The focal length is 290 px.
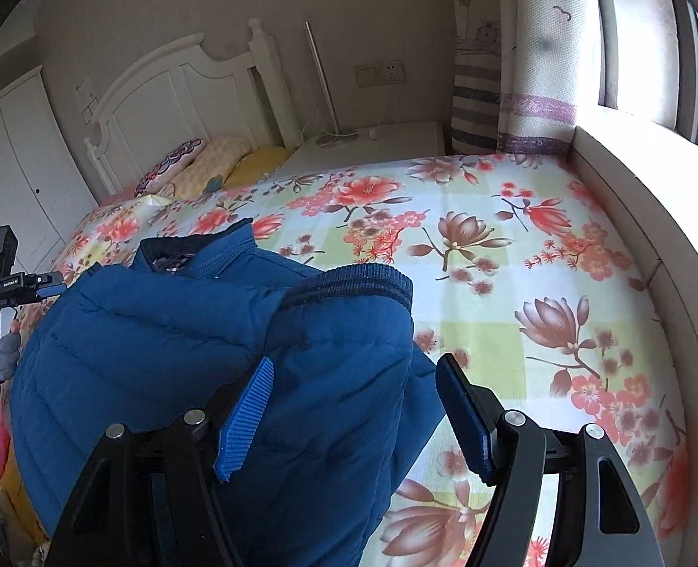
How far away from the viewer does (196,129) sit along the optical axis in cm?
106.2

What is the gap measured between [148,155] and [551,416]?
1792mm

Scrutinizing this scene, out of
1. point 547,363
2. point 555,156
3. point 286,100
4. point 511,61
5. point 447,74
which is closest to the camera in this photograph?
point 547,363

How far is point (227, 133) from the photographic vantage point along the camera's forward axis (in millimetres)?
1060

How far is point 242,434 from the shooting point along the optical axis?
3.13 inches

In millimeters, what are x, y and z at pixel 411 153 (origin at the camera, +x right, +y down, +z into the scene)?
(168, -354, 727)

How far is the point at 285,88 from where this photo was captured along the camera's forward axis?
895mm

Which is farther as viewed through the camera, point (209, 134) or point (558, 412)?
point (209, 134)

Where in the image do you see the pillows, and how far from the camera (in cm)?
(210, 163), 93.1 cm

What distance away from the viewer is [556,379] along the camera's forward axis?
14.1cm

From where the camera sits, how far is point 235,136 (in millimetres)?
1064

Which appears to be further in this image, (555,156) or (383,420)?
(555,156)

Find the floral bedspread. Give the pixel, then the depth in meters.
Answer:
(519,258), 0.213 meters

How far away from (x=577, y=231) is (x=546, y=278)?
0.082 m

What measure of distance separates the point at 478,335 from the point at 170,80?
145.8 centimetres

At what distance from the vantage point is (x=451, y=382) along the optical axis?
0.094 metres

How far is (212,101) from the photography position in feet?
3.124

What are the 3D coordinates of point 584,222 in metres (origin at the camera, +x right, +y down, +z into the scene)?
(0.237, -0.063, 0.220)

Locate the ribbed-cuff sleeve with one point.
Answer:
(353, 286)

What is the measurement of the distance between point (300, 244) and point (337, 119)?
89.2cm
